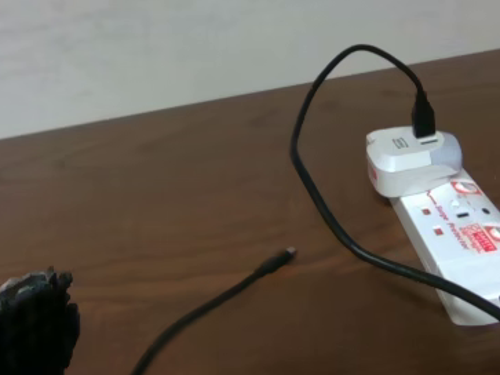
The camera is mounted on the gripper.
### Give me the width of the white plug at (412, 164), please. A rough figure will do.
7 cm

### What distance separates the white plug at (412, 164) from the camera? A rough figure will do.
33 cm

